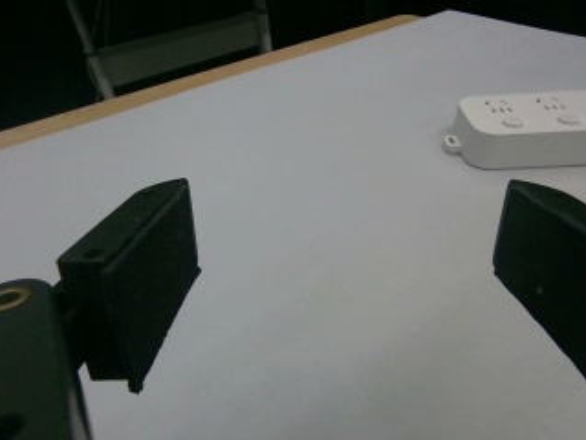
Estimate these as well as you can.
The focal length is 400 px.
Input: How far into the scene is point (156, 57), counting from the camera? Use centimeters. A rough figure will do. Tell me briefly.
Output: It's 136 cm away.
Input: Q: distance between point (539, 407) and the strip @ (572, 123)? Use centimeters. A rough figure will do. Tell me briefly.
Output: About 22 cm, straight-line.
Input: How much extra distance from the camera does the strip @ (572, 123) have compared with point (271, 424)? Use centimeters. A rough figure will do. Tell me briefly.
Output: Estimated 11 cm.
